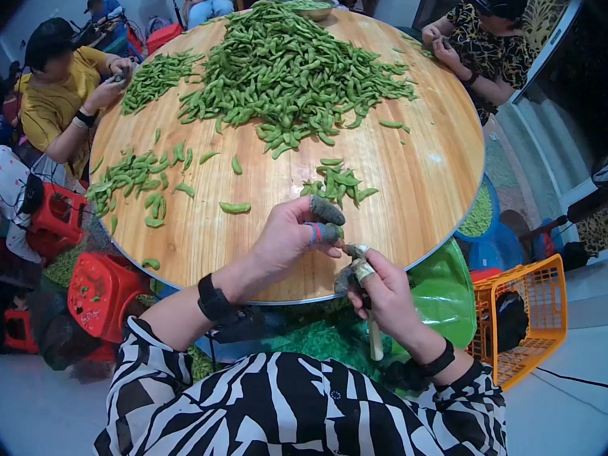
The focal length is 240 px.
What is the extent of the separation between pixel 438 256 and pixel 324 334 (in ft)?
1.013

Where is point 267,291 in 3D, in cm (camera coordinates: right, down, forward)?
(-5.6, 9.8, 36.0)

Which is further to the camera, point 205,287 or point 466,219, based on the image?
point 466,219

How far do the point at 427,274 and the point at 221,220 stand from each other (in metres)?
0.453

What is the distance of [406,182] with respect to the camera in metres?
0.426

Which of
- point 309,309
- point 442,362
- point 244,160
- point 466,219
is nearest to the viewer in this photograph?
point 442,362

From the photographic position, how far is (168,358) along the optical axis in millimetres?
228

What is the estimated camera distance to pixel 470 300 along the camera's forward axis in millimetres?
406

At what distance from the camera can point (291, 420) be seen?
16.6 cm

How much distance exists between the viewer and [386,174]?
429 millimetres

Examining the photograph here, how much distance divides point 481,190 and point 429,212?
705 mm

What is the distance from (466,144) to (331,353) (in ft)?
1.790

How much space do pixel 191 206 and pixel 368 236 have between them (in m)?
0.317

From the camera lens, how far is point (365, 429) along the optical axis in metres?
0.160

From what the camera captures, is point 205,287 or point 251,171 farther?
point 251,171

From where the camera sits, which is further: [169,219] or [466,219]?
[466,219]

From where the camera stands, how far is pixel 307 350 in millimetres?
319

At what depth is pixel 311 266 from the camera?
377 millimetres

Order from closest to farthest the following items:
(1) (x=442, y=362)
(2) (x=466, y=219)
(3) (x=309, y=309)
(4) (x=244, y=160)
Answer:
(1) (x=442, y=362) < (4) (x=244, y=160) < (3) (x=309, y=309) < (2) (x=466, y=219)

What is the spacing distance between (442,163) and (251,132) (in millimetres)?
408

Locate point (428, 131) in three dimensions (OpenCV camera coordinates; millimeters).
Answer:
(285, -225, 466)

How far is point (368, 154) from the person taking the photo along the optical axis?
0.440m

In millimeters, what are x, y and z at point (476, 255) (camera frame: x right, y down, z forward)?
(934, 138, 1052)
